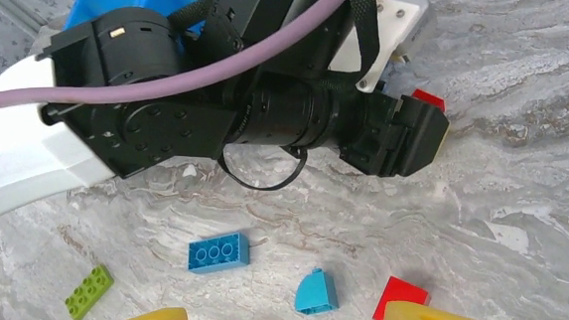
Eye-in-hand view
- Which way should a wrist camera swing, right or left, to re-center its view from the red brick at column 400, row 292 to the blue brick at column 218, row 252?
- Left.
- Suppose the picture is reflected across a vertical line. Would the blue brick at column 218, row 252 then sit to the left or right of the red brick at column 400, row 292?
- Right.
